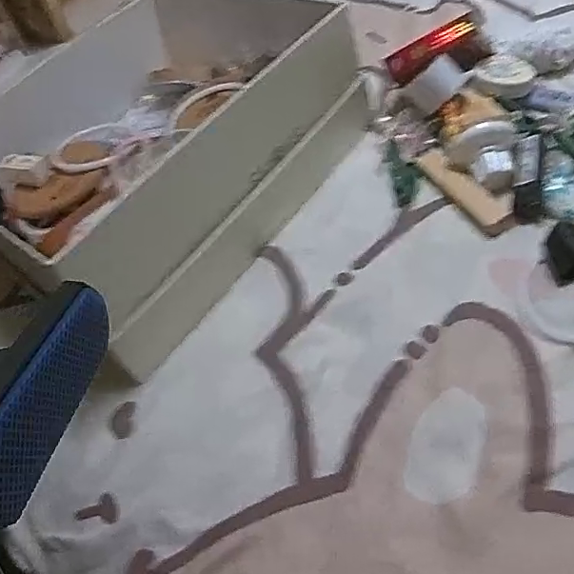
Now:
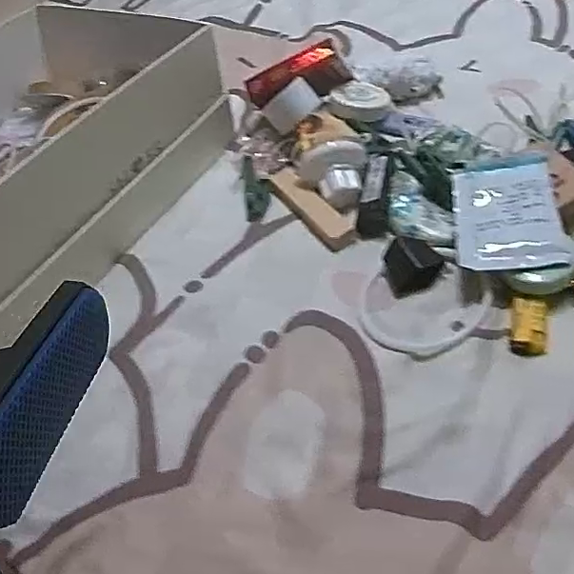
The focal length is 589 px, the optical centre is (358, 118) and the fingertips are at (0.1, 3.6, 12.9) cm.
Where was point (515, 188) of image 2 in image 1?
out of view
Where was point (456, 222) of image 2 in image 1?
out of view
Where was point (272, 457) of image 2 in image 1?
[436, 460]
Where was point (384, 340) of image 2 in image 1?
[547, 332]
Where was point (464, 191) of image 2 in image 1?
out of view
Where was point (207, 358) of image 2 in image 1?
[364, 355]
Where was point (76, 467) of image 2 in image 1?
[223, 474]
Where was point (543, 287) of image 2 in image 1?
out of view
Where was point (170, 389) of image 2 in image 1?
[326, 390]
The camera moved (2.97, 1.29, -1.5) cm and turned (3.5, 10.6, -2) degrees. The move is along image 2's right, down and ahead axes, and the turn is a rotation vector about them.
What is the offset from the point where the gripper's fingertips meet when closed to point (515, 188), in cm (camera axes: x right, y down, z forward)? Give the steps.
Match in image 1: out of view, so can't triangulate
Depth ≈ 37.6 cm
Right of the camera ≈ 10.3 cm
Down from the camera ≈ 4.6 cm
Offset = (right, down, depth) - fingertips = (10.3, 4.6, 37.6) - (0.1, 3.6, 12.9) = (10.2, 1.0, 24.7) cm
If I closed now, would that point be between the fingertips? no
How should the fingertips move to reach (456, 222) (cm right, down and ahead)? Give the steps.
Match in image 1: out of view, so can't triangulate
Depth ≈ 36.6 cm
Right of the camera ≈ 6.2 cm
Down from the camera ≈ 6.6 cm
Offset = (right, down, depth) - fingertips = (6.2, 6.6, 36.6) - (0.1, 3.6, 12.9) = (6.1, 3.0, 23.7) cm
If I closed now, would that point be between the fingertips? no
